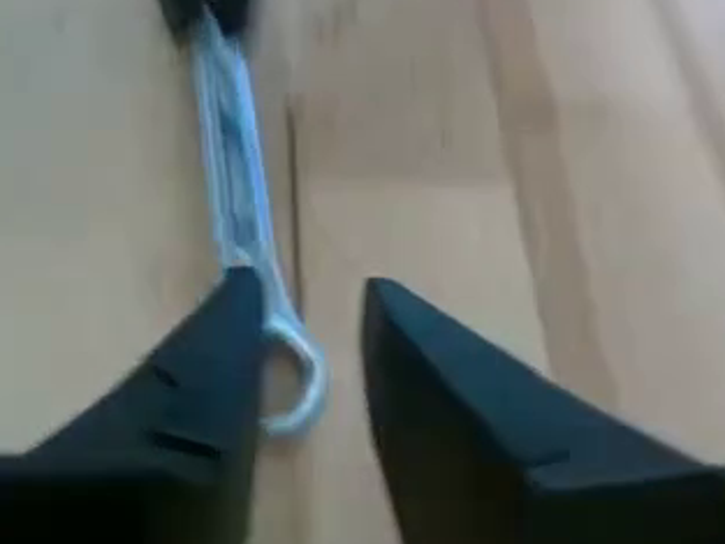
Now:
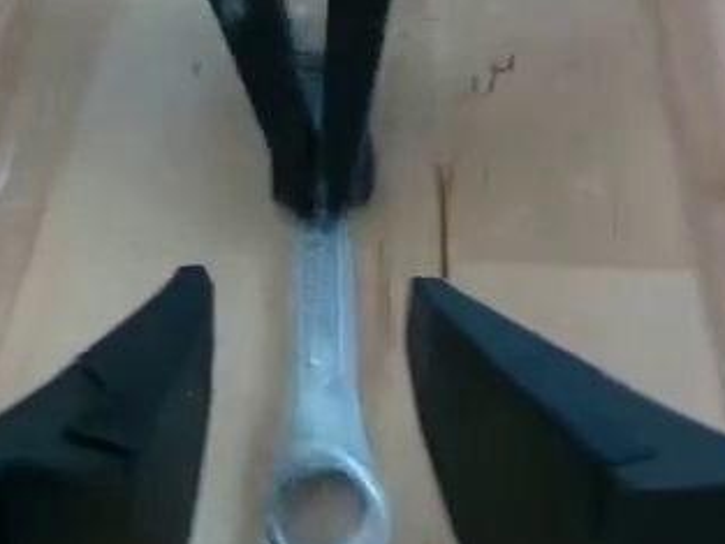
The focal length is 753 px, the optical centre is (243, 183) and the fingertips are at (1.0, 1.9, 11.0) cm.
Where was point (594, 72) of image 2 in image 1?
[425, 22]
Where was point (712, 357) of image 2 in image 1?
[525, 259]
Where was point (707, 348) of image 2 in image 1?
[522, 253]
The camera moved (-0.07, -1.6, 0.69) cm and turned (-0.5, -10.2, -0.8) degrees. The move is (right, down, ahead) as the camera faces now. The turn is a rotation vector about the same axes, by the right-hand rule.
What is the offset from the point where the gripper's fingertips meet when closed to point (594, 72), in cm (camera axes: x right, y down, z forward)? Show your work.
Match in image 1: (425, 22)
Lens distortion: small
With the camera's turn undone = (425, 22) rotated by (0.5, 10.2, 0.8) degrees = (578, 8)
Parallax in y = 8 - 72 = -64 px
Pixels from centre = 8 - 183 = -175 px
Depth = (focal length * move down - pixels from centre * move ahead) / parallax = (753 * (-1.6) - (-175) * 0.69) / (-64) = (-1204.8 - (-120.75)) / (-64) = -1084.05 / (-64) = 16.9 cm
Right of the camera = (x - centre x) * depth / focal length = (594 - 243) * 16.9 / 753 = 7.9 cm
Down from the camera = (y - centre y) * depth / focal length = (72 - 183) * 16.9 / 753 = -2.5 cm
Offset = (right, down, depth) - fingertips = (7.9, -2.5, 16.9) - (1.0, 1.9, 11.0) = (6.9, -4.4, 5.9) cm
Between the fingers? no
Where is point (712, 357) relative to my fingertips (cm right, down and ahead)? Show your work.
Match in image 1: (525, 259)
Lens distortion: small
With the camera's turn undone = (525, 259) rotated by (0.5, 10.2, 0.8) degrees = (689, 264)
Parallax in y = 264 - 357 = -93 px
Pixels from centre = 264 - 183 = 81 px
Depth = (focal length * move down - pixels from centre * move ahead) / parallax = (753 * (-1.6) - 81 * 0.69) / (-93) = (-1204.8 - 55.89) / (-93) = -1260.69 / (-93) = 13.6 cm
Right of the camera = (x - centre x) * depth / focal length = (712 - 243) * 13.6 / 753 = 8.5 cm
Down from the camera = (y - centre y) * depth / focal length = (357 - 183) * 13.6 / 753 = 3.1 cm
Offset = (right, down, depth) - fingertips = (8.5, 3.1, 13.6) - (1.0, 1.9, 11.0) = (7.5, 1.2, 2.6) cm
Between the fingers? no
